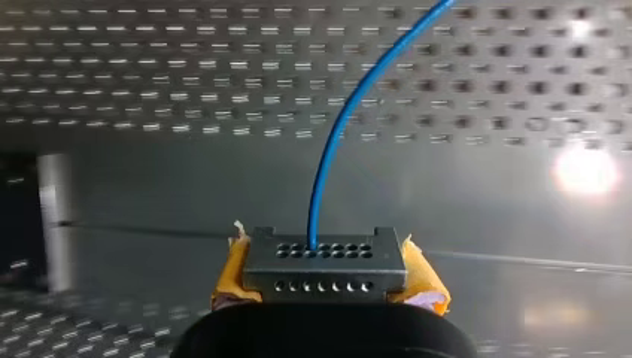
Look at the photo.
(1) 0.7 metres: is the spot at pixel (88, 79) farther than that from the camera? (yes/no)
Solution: No
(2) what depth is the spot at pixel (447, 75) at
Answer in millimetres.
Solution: 256 millimetres
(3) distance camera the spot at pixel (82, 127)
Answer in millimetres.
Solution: 297 millimetres
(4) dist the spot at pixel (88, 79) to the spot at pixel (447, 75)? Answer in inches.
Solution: 8.9 inches
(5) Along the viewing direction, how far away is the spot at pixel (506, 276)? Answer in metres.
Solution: 0.266 metres
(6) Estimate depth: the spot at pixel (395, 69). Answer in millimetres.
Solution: 260 millimetres
